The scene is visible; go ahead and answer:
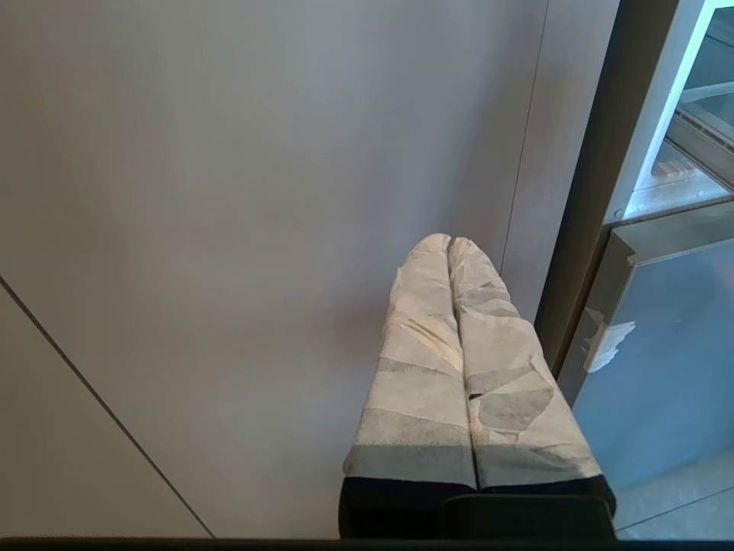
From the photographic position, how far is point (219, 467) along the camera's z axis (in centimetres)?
68.9

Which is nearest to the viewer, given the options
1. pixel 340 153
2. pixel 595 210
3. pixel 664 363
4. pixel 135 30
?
pixel 135 30

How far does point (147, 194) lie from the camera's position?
0.388 meters

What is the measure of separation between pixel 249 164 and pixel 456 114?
0.573 feet

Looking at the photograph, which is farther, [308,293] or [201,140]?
[308,293]

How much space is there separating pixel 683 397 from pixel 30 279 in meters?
0.891

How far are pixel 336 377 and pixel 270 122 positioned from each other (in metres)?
0.344

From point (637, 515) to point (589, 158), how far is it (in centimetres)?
91.2

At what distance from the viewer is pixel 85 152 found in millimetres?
356

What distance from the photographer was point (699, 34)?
0.398 m

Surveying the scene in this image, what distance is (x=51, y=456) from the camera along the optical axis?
0.576m

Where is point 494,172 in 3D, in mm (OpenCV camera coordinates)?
(122, -99, 469)

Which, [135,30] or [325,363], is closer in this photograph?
[135,30]

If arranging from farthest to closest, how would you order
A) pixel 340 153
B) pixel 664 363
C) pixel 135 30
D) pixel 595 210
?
pixel 664 363 > pixel 595 210 > pixel 340 153 > pixel 135 30

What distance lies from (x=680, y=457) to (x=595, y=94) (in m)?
0.927

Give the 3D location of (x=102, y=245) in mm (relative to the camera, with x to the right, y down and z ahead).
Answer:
(-209, -24, 408)

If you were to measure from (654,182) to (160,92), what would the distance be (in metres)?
0.472

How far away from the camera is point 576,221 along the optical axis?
1.823 feet

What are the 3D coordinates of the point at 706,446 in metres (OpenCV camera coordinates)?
(0.749, 0.378, 1.032)

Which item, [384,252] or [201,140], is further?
[384,252]

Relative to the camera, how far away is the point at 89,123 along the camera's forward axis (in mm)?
343

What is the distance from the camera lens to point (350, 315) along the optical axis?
54.2cm

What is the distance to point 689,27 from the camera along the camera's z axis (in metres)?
0.389
